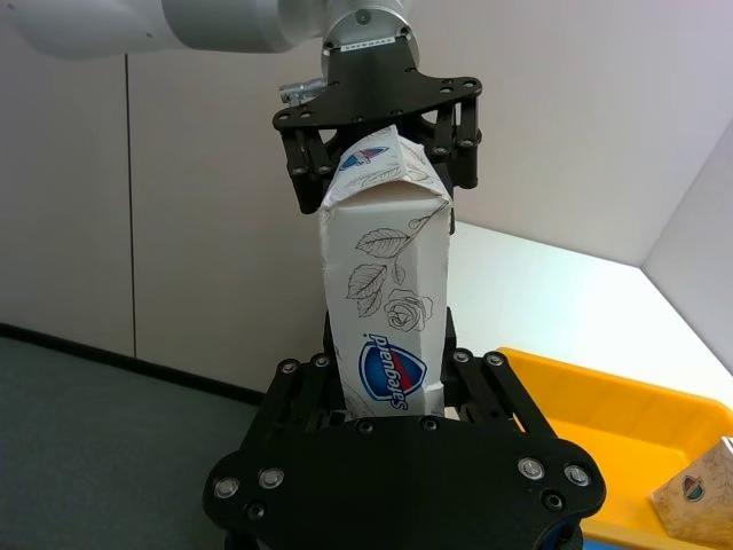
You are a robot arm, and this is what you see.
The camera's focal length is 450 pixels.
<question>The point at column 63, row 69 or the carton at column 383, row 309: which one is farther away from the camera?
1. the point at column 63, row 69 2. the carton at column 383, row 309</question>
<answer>1</answer>
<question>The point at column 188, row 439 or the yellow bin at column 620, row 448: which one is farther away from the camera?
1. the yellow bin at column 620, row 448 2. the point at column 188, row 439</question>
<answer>2</answer>
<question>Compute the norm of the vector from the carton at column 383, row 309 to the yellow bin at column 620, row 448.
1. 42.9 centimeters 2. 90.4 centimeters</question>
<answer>1</answer>
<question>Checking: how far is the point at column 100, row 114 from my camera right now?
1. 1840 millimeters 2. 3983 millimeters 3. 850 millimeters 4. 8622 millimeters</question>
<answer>3</answer>
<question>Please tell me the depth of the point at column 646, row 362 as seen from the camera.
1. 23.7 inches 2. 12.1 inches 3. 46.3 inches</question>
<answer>1</answer>
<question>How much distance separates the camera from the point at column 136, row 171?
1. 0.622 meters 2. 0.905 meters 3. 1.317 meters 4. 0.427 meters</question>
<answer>2</answer>
